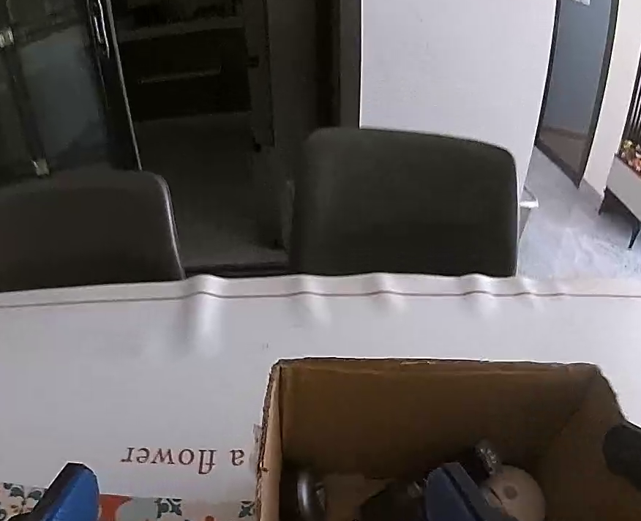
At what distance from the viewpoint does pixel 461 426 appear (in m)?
0.304

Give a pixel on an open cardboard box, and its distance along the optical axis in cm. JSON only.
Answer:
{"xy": [419, 383], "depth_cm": 27.4}

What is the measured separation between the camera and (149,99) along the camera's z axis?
298.8 centimetres

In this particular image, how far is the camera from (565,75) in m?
3.008

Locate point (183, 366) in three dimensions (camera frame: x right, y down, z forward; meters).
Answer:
(-0.145, 0.111, 0.452)

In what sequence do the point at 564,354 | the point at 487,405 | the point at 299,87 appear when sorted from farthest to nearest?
the point at 299,87 → the point at 564,354 → the point at 487,405

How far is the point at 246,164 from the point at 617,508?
2.516 m

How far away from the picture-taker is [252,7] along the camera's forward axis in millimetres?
1295

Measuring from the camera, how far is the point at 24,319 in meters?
0.503

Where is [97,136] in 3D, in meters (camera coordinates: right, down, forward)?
(-0.744, -0.460, 1.384)

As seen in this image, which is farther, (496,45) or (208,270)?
(208,270)

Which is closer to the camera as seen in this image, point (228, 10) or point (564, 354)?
point (564, 354)

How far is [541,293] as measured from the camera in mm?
574

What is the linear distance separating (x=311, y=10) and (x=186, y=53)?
6.302 feet

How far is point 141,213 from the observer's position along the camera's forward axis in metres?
0.580

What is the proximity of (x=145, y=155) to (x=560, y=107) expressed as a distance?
3.174 meters

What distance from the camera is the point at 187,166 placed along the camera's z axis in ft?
8.312

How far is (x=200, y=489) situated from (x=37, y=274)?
0.451 m
